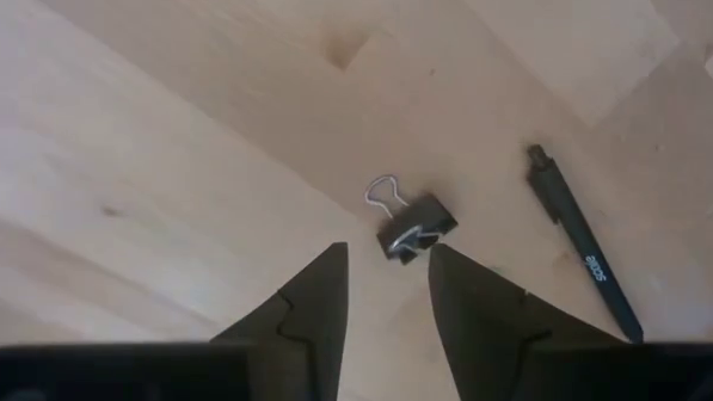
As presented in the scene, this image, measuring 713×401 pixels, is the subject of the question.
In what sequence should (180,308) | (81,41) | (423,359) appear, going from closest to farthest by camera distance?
(81,41) < (180,308) < (423,359)

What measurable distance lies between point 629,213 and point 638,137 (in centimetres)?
3.8

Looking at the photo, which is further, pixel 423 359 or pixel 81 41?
pixel 423 359

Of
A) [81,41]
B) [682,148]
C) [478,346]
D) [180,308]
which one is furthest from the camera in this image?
[180,308]

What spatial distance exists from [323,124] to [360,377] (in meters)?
0.148

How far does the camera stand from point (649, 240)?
0.187 metres

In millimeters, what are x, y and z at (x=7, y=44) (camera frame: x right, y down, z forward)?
(-128, -57, 141)

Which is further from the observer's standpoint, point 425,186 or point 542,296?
point 542,296

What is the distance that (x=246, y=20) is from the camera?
14.0cm

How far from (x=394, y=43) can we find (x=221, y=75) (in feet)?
0.221

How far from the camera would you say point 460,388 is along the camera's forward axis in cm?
8.4

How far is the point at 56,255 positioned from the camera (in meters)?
0.181

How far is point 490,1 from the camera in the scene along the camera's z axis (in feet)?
0.458

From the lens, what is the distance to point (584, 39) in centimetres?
14.6

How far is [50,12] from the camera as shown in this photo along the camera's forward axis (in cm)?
13.7

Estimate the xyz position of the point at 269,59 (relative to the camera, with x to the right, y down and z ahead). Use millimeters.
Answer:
(-33, -54, 146)

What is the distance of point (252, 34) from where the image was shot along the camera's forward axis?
0.466 ft

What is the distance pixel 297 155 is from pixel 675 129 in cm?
16.3

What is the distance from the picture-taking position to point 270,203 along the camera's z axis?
0.566ft

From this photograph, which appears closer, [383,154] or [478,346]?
[478,346]

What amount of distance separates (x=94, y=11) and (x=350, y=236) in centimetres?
13.2

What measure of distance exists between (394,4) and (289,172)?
0.078m

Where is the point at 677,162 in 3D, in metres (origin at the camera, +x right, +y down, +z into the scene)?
(0.144, -0.017, 0.169)
